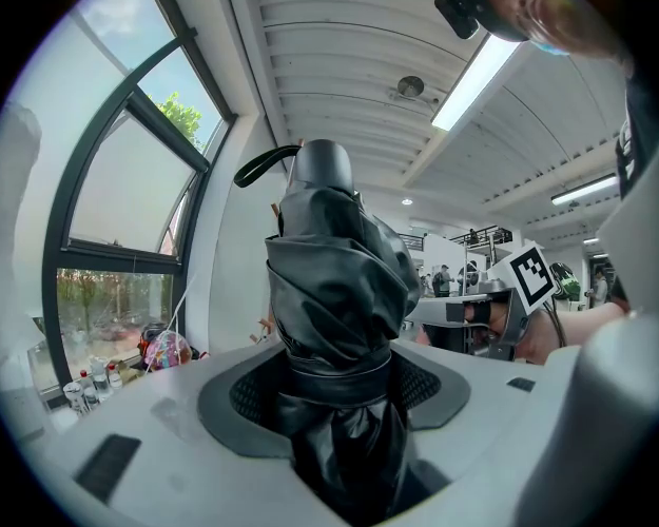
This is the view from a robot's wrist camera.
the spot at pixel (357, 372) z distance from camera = 0.08 m
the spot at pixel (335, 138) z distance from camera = 1.74 m
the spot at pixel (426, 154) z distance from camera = 1.57 m
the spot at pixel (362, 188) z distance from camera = 2.46 m
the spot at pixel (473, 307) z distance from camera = 0.12 m
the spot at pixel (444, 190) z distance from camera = 2.27 m
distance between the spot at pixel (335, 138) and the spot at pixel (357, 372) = 2.36 m
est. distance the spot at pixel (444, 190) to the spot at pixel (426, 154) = 1.07 m
